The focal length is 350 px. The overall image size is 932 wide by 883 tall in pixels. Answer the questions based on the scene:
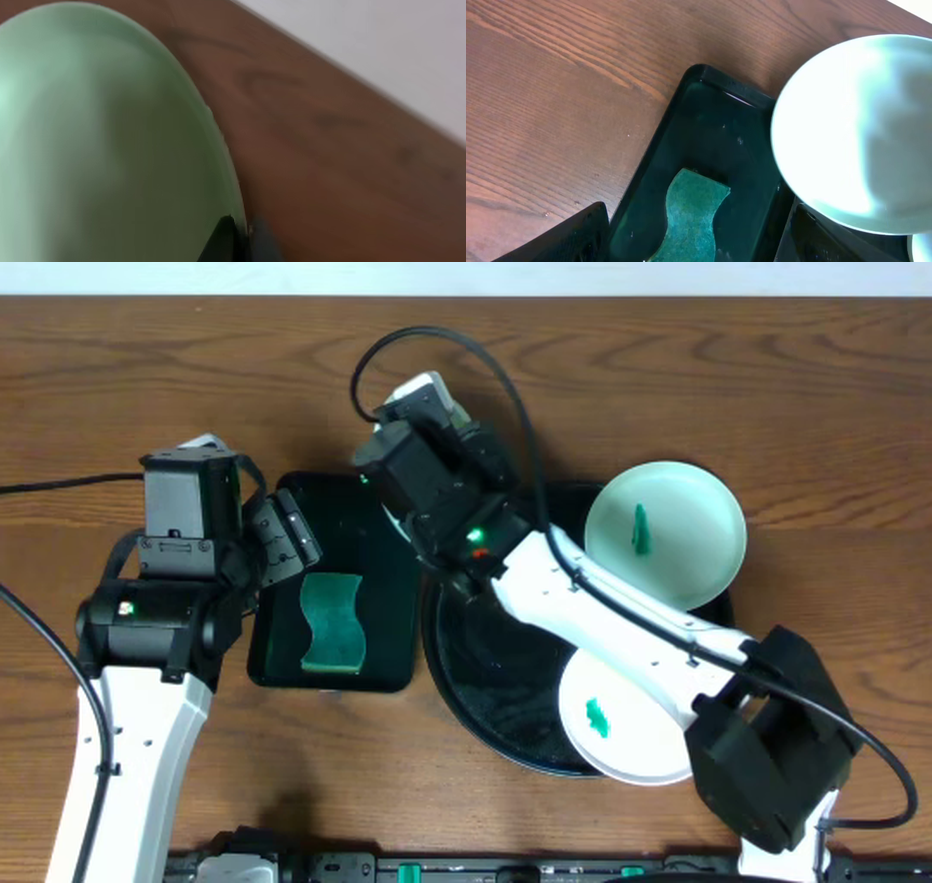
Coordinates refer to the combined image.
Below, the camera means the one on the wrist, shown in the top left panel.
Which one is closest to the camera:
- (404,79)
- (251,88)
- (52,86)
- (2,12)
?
(52,86)

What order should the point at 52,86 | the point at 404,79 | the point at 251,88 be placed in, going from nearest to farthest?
the point at 52,86, the point at 251,88, the point at 404,79

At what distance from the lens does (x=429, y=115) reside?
519 mm

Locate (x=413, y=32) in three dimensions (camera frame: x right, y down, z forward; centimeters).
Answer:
(21.4, -11.8, 40.7)

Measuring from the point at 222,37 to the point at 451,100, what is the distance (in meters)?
0.34

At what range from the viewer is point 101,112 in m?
0.13

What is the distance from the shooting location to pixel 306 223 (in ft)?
1.14

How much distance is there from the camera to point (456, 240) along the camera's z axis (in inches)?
18.07

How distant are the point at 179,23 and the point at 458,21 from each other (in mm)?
310

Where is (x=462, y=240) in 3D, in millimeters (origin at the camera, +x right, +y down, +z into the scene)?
(305, 145, 466)

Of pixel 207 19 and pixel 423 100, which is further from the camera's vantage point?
pixel 423 100

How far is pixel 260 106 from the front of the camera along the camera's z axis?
37.9 cm

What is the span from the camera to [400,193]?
43.9cm

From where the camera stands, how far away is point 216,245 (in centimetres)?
7.5

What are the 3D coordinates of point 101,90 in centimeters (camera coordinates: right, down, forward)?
(-4.9, -1.6, 13.2)

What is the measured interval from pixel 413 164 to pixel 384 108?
8.6cm

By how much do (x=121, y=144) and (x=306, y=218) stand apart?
0.26m

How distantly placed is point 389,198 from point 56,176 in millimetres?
391

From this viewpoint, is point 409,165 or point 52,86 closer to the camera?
point 52,86

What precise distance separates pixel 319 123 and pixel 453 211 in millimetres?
241

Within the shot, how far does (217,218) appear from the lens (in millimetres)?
107

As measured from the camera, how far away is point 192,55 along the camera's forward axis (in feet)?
1.18

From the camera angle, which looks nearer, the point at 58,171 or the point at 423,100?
the point at 58,171
